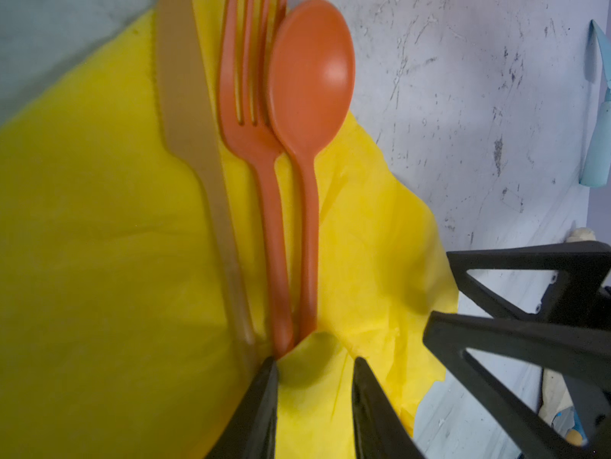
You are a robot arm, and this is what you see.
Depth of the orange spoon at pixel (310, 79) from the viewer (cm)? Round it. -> Looks like 9 centimeters.
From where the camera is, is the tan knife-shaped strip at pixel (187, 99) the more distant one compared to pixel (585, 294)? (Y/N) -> N
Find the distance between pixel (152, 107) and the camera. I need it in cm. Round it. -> 7 centimeters.
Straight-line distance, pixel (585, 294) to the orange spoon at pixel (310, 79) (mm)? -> Around 171 millimeters, point to point.
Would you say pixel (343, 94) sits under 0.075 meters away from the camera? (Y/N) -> N
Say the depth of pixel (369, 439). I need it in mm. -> Roughly 69 millimeters.
